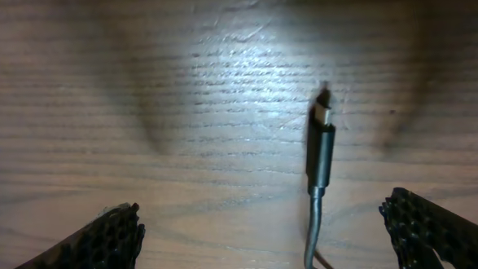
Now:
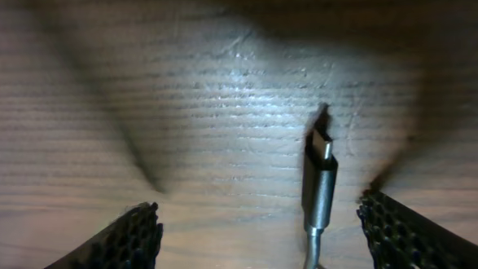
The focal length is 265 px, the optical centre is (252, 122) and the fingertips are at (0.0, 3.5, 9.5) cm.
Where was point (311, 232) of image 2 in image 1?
[314, 194]
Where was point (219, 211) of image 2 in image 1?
[225, 189]
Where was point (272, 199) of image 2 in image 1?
[278, 176]
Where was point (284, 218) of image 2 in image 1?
[289, 196]
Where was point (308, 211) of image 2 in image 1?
[312, 171]
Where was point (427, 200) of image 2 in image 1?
[413, 175]
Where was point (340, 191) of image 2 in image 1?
[338, 165]
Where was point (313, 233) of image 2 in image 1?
[315, 195]
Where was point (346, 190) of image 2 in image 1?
[343, 165]
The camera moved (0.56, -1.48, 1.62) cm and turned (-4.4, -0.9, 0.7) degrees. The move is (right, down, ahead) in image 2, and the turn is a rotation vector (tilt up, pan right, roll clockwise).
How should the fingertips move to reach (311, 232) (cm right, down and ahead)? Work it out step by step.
Match in image 1: (314, 194)
Lens distortion: small
Without the rotation = (314, 194) rotated by (4.4, 0.9, -0.7) degrees = (318, 172)
Parallax in y = 172 - 232 = -60 px
Pixels from centre = 172 - 122 = 50 px
Depth = (focal length · move down - pixels from centre · move ahead) / parallax = (265 · (-1.48) - 50 · 1.62) / (-60) = (-392.2 - 81) / (-60) = -473.2 / (-60) = 7.9 cm
Right of the camera = (x - centre x) · depth / focal length = (311 - 252) · 7.9 / 265 = 1.8 cm
Down from the camera = (y - centre y) · depth / focal length = (232 - 122) · 7.9 / 265 = 3.3 cm
From the fingertips = (right, down, depth) - fingertips = (1.8, 3.3, 7.9) - (0.0, 3.5, 9.5) = (1.8, -0.2, -1.6) cm
Between the fingers? yes
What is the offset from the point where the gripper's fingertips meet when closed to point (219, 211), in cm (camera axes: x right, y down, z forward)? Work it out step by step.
Match in image 1: (225, 189)
Lens distortion: small
Without the rotation = (225, 189) rotated by (4.4, 0.9, -0.7) degrees = (230, 168)
Parallax in y = 168 - 211 = -43 px
Pixels from centre = 168 - 122 = 46 px
Depth = (focal length · move down - pixels from centre · move ahead) / parallax = (265 · (-1.48) - 46 · 1.62) / (-43) = (-392.2 - 74.52) / (-43) = -466.72 / (-43) = 10.9 cm
Right of the camera = (x - centre x) · depth / focal length = (219 - 252) · 10.9 / 265 = -1.4 cm
Down from the camera = (y - centre y) · depth / focal length = (211 - 122) · 10.9 / 265 = 3.7 cm
From the fingertips = (right, down, depth) - fingertips = (-1.4, 3.7, 10.9) - (0.0, 3.5, 9.5) = (-1.4, 0.2, 1.4) cm
Between the fingers? maybe
